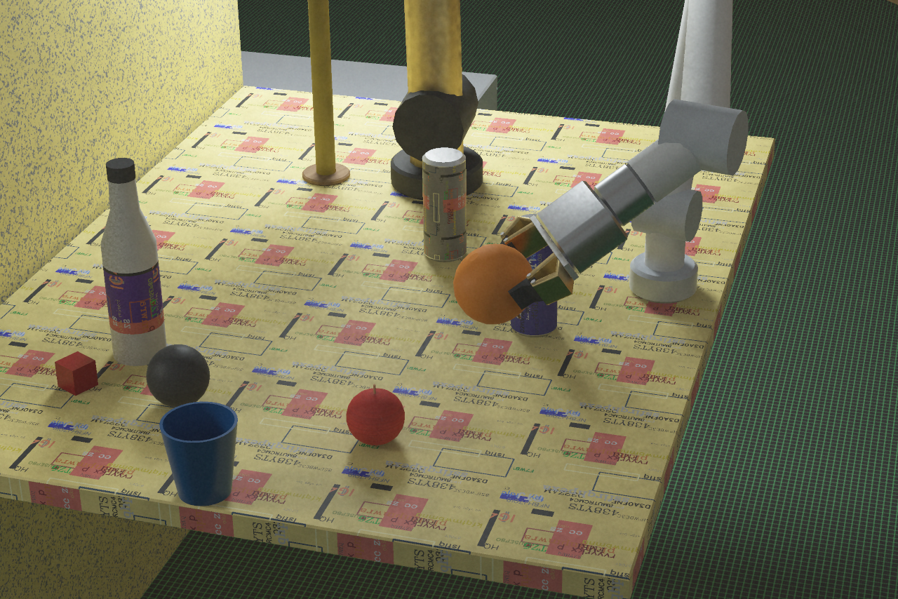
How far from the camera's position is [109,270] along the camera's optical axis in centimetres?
186.7

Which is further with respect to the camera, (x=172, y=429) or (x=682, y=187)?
(x=682, y=187)

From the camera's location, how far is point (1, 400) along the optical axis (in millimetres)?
1853

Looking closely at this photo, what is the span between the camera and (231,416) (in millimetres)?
1676

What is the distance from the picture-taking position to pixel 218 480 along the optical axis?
1662 millimetres

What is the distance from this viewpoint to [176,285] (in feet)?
6.844

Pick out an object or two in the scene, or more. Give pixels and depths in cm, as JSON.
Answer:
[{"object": "can", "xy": [444, 204], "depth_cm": 209.4}, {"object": "ball", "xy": [177, 375], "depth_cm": 179.6}]

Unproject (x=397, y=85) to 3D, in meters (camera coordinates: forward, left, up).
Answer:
(3.665, 0.109, 0.453)

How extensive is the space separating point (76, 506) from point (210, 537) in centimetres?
99.3

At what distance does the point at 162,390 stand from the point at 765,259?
198.3 cm

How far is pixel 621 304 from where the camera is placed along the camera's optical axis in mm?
2033

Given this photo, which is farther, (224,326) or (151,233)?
(224,326)

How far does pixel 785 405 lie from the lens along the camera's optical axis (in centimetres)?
302.7

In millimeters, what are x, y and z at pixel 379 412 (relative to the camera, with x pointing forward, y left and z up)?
(1735, 69, -113)

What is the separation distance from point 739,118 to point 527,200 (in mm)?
744

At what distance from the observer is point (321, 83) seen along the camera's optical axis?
7.525 ft

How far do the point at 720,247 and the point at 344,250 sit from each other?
471 millimetres

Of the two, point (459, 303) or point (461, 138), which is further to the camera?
point (461, 138)
